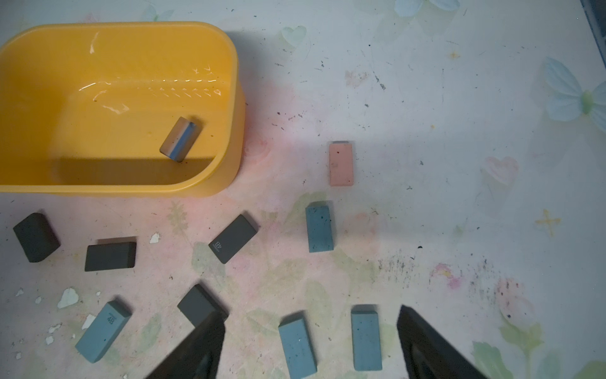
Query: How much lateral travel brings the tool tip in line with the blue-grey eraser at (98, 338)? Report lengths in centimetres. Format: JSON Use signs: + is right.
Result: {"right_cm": -20.0}
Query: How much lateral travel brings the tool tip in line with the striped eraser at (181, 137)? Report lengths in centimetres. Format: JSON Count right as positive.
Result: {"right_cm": -13.8}
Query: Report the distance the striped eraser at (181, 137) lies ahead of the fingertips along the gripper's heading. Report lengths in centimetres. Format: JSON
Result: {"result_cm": 17.3}
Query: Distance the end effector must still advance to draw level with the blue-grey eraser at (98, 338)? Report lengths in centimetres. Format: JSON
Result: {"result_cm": 6.1}
